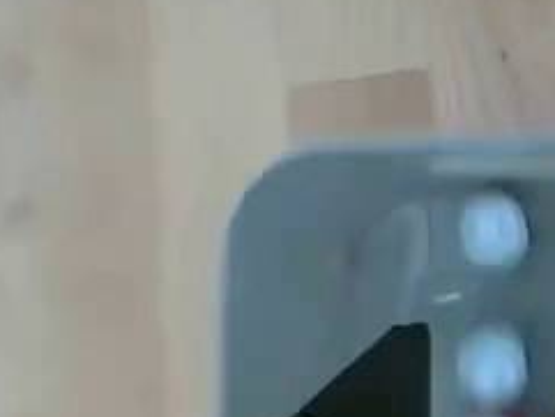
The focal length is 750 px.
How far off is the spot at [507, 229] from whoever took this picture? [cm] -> Looks like 19.4 cm.
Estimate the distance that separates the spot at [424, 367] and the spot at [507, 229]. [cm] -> That's roughly 11.5 cm.
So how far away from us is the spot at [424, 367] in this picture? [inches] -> It's 3.5 in away.
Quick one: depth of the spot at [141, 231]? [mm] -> Roughly 246 mm.
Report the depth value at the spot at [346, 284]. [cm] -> 21.8 cm from the camera.
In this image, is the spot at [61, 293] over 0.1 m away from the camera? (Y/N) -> Y
